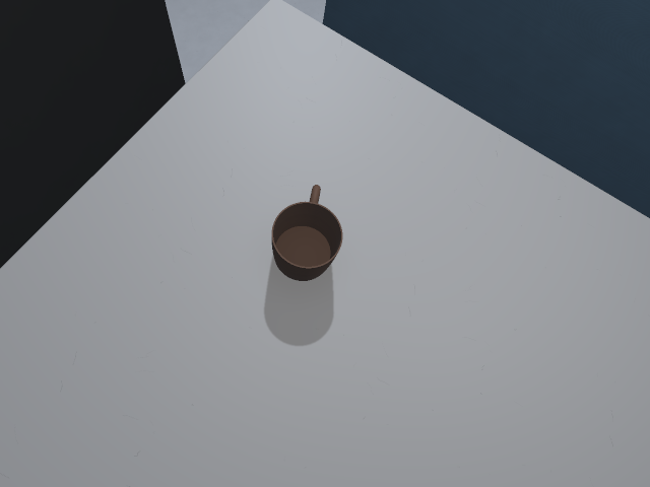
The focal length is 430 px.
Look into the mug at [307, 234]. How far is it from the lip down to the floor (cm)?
Approximately 5.9 centimeters
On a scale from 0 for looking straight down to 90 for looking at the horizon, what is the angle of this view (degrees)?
Approximately 21 degrees
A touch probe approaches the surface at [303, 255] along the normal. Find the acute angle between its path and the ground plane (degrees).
Approximately 90 degrees
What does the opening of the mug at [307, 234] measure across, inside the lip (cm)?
Approximately 7.2 centimeters
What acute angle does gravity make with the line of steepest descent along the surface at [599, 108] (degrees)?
Approximately 0 degrees
